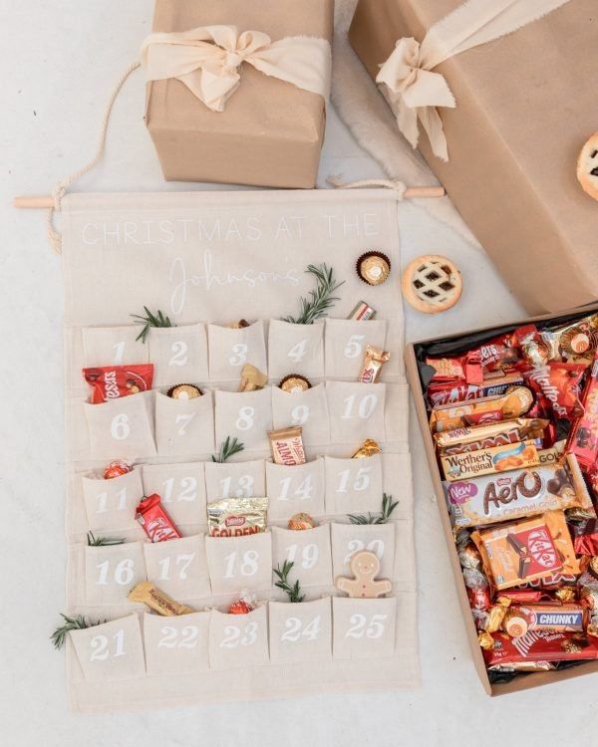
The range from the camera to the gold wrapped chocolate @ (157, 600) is one thousand one hundred twenty-five millimetres.
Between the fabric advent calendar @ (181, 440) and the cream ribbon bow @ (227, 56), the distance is four hundred seven millimetres.
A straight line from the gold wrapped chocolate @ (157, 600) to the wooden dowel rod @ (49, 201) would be four hundred fifty-six millimetres long.
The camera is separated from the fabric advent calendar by one thousand one hundred forty-five millimetres.
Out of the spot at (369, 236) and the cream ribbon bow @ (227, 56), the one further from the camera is the spot at (369, 236).
